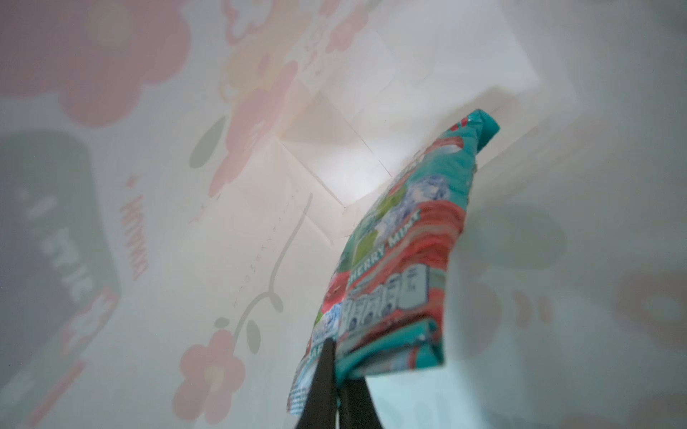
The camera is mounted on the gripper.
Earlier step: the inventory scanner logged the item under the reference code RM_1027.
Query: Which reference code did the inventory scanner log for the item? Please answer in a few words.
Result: Reference code RM_1027.
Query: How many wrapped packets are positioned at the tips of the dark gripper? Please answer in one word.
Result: One
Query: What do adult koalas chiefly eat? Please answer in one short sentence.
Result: Adult koalas chiefly eat eucalyptus leaves.
Query: Quick one: depth of pixel column 345, row 347? Tell me briefly.
Result: Pixel column 345, row 347 is at a depth of 7.8cm.
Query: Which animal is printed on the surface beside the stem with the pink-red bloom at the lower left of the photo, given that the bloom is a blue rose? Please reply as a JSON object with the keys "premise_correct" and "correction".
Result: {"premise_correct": false, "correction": "The bloom at the lower left is a simple pink-red flower with rounded petals, not a blue rose."}
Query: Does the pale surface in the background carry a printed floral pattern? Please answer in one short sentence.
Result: Yes, the pale surface carries a printed floral pattern.
Query: Is pixel column 391, row 276 set back farther from the camera than pixel column 322, row 344? True or false?
Result: False.
Query: The inner teal-red packet at column 402, row 241 is how far from the camera? Use a full sentence.
Result: Seen from the camera, the inner teal-red packet at column 402, row 241 lies at a depth of 8.5cm.
